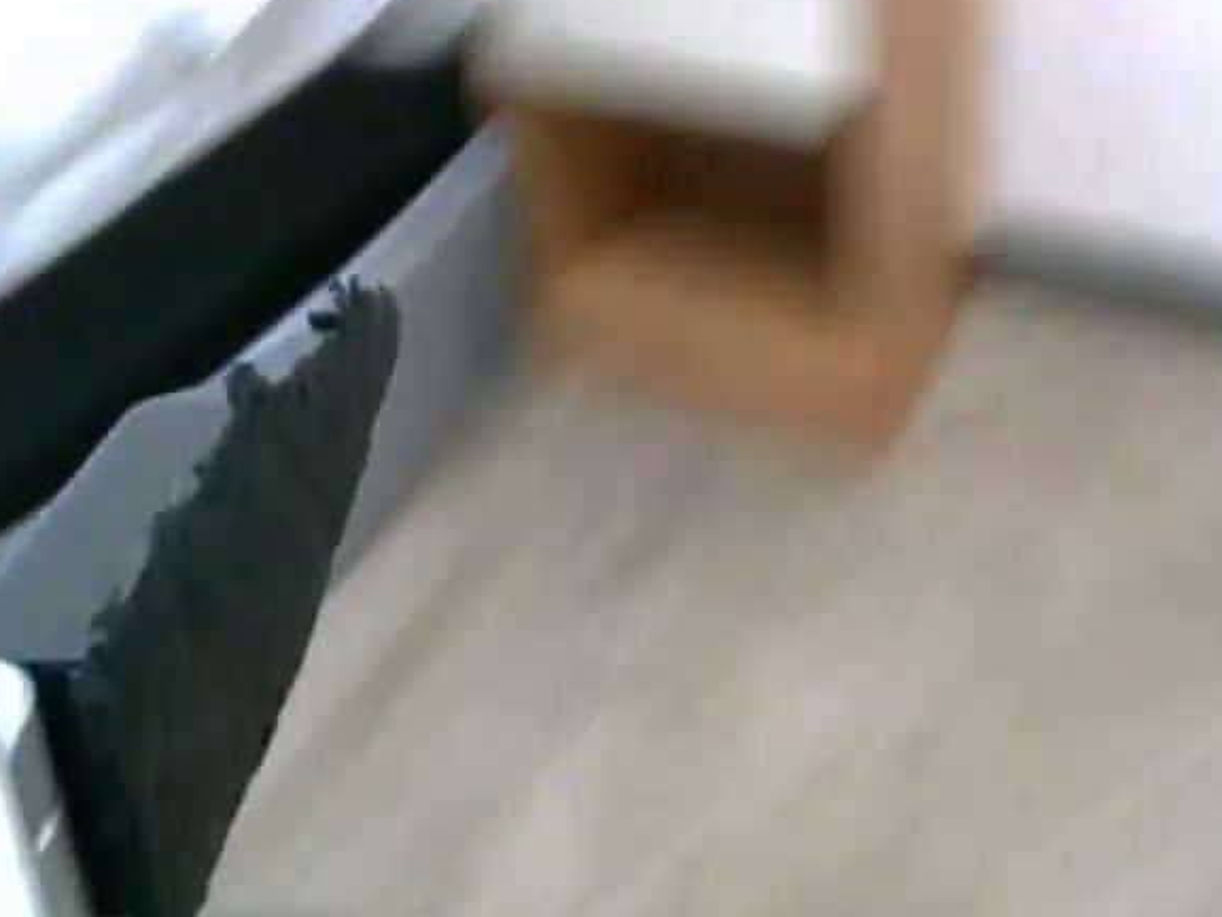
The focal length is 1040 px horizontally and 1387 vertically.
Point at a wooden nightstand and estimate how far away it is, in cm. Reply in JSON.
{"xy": [732, 30], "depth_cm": 86.7}
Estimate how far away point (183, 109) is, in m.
0.783
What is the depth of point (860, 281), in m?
0.983
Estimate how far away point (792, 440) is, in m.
1.055
